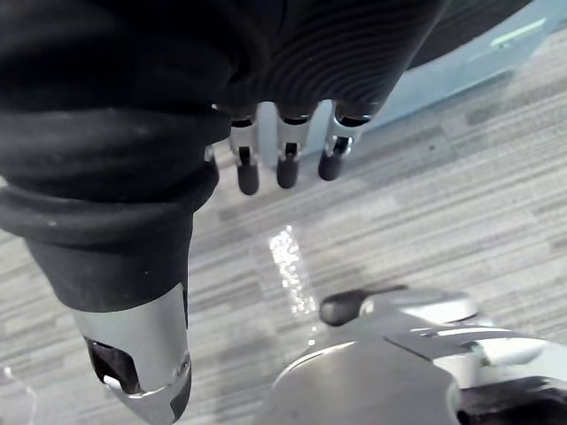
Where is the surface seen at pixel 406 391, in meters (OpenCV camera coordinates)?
(0.075, 0.099, 0.155)

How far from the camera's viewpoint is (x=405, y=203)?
0.537 metres

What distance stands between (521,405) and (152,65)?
230 mm

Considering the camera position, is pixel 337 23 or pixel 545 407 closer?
pixel 337 23

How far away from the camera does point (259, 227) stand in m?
0.614

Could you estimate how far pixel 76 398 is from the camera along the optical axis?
2.140ft

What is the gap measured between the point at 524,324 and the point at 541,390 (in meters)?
0.440

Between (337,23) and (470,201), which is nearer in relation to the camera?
(337,23)

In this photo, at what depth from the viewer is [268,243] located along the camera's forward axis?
603 mm

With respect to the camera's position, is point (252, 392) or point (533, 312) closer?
point (533, 312)

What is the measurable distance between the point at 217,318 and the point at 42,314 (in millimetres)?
505

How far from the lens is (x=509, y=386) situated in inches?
6.03

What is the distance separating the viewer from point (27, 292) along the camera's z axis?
2.417 ft

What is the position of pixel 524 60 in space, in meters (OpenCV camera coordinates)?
(0.486, -0.315, 0.515)

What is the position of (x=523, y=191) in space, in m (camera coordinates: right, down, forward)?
(0.458, -0.055, 0.493)

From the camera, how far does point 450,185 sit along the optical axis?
1.716 ft

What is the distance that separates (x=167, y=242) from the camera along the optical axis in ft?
0.215

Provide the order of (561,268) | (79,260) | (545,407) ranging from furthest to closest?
(561,268)
(545,407)
(79,260)

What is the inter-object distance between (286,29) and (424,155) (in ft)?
1.903

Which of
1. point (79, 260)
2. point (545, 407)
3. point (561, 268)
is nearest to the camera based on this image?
point (79, 260)

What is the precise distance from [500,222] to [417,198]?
0.151 metres

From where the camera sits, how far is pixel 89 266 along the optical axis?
60 mm

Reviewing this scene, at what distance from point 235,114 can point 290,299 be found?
520 millimetres
